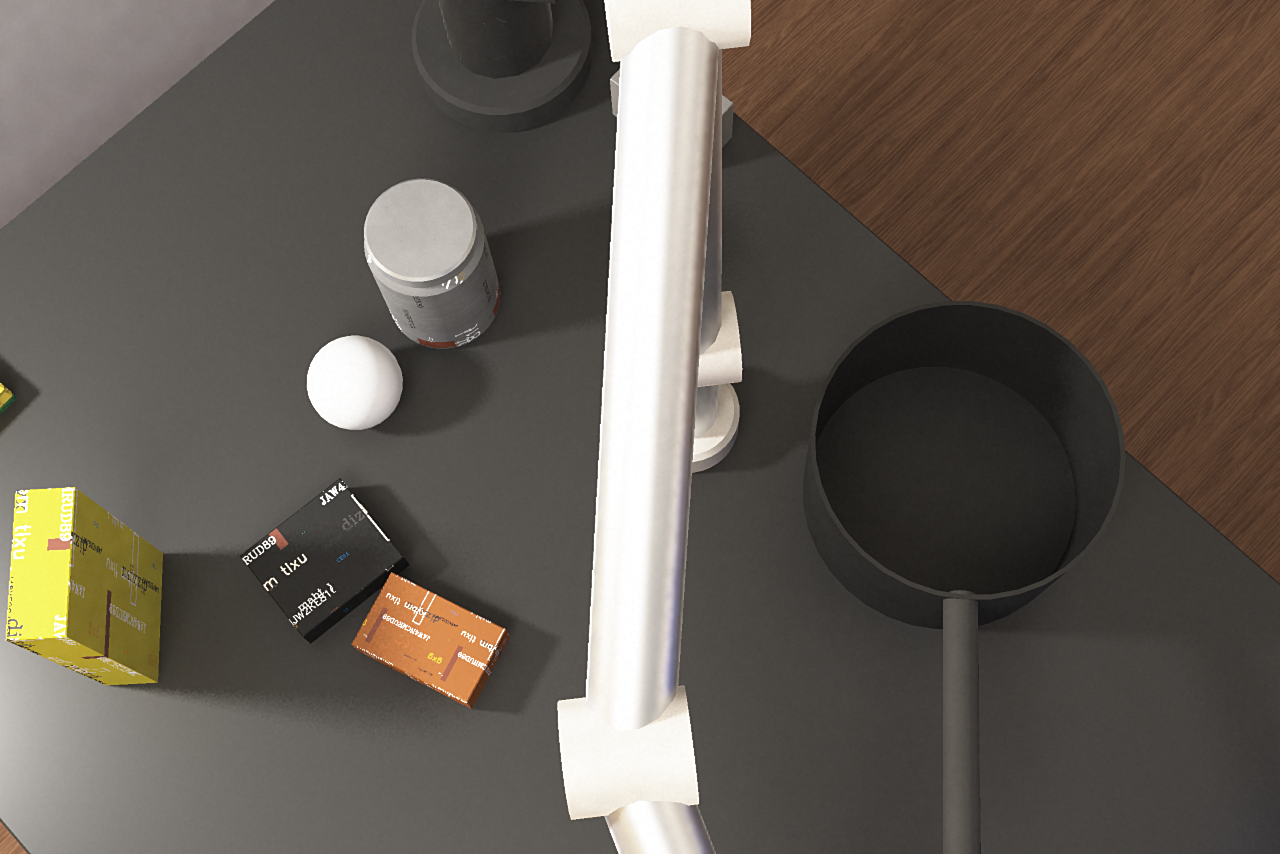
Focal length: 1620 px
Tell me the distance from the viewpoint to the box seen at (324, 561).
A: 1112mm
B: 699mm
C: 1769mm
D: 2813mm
A
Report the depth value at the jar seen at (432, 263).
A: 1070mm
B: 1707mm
A
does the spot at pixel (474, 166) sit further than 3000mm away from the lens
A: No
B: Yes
A
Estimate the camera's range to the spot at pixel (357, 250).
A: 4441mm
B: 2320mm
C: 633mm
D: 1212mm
D
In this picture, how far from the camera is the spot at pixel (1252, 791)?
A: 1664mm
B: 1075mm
B
